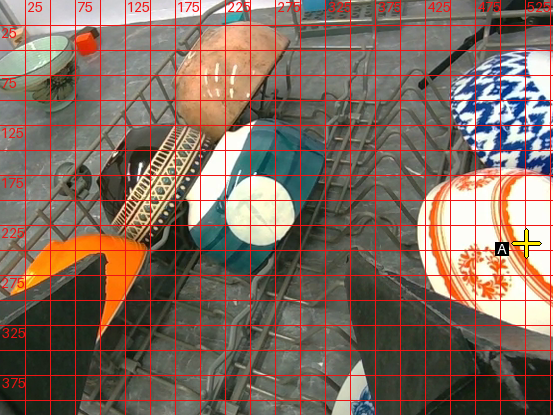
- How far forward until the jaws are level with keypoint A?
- 34 millimeters.
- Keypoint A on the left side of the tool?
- No.
